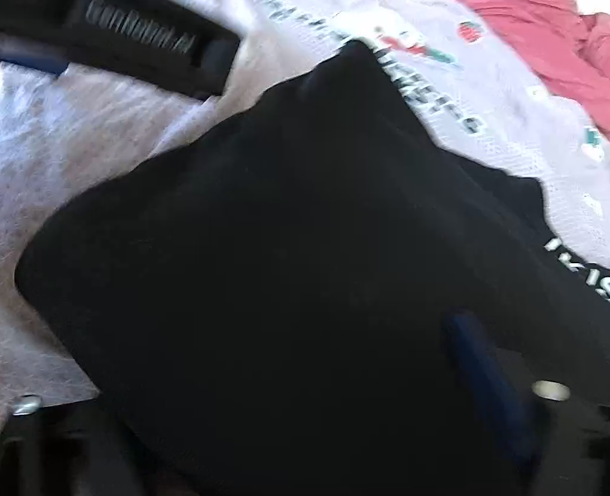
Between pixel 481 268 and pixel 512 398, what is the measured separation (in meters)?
0.075

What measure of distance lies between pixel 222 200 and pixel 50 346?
0.070m

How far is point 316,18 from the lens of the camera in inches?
11.72

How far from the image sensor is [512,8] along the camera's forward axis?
24.21 inches

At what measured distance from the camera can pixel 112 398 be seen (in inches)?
2.93

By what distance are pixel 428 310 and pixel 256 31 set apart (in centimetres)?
21.1

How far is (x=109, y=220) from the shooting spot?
98 millimetres

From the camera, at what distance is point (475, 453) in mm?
80

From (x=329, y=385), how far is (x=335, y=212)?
0.059m

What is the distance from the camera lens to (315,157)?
137mm

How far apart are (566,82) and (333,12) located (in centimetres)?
64.5

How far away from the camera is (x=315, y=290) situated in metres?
0.105

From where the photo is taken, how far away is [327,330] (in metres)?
0.099

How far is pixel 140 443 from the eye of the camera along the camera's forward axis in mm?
71

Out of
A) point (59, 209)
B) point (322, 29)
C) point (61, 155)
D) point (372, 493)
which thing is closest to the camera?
point (372, 493)

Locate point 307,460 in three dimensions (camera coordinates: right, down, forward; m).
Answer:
(0.000, 0.051, 0.077)

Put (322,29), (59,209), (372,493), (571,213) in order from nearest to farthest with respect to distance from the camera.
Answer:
(372,493) → (59,209) → (571,213) → (322,29)

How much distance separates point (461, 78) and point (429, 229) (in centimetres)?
26.2

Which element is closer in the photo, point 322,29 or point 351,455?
point 351,455

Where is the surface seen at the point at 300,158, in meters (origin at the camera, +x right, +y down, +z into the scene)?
(-0.002, -0.033, 0.134)

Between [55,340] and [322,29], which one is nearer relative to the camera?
[55,340]

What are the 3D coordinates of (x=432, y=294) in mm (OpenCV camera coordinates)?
(41, 16, 115)

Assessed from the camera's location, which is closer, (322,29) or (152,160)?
(152,160)
